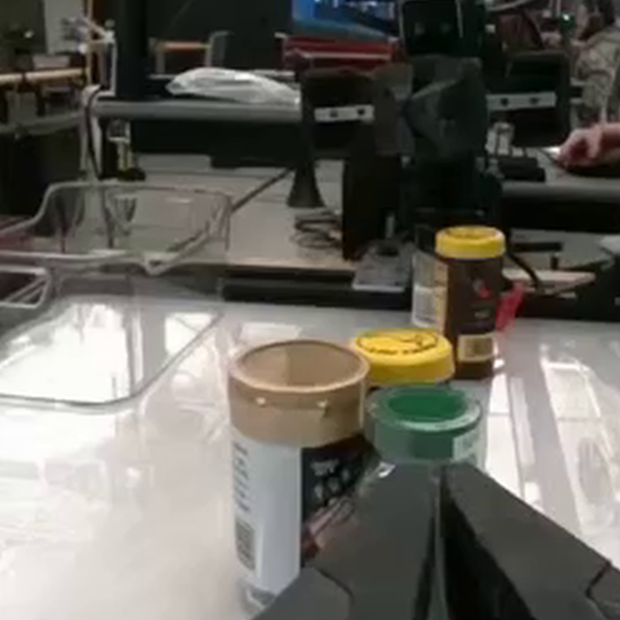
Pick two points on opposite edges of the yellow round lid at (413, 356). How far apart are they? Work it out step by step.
Actual span ≈ 3.5 cm
Opposite edges: (367, 359), (451, 354)
Span in the image = √((451 − 367)² + (359 − 354)²) = 84 px
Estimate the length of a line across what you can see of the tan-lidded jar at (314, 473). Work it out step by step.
Actual span ≈ 5.0 cm
Opposite edges: (233, 473), (361, 473)
Span in the image = 361 − 233 = 128 px
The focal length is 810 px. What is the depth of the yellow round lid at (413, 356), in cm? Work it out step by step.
Depth = focal length × actual span / span in the image = 810 × 3.5 / 84 = 33.8 cm
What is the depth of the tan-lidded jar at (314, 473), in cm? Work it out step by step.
Depth = focal length × actual span / span in the image = 810 × 5.0 / 128 = 31.6 cm
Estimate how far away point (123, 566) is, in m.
0.40
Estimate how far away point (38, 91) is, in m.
4.20
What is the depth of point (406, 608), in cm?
6.6
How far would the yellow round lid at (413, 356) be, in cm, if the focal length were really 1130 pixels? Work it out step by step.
Depth = focal length × actual span / span in the image = 1130 × 3.5 / 84 = 47.1 cm
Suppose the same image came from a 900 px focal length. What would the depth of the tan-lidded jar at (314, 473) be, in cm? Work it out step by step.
Depth = focal length × actual span / span in the image = 900 × 5.0 / 128 = 35.2 cm
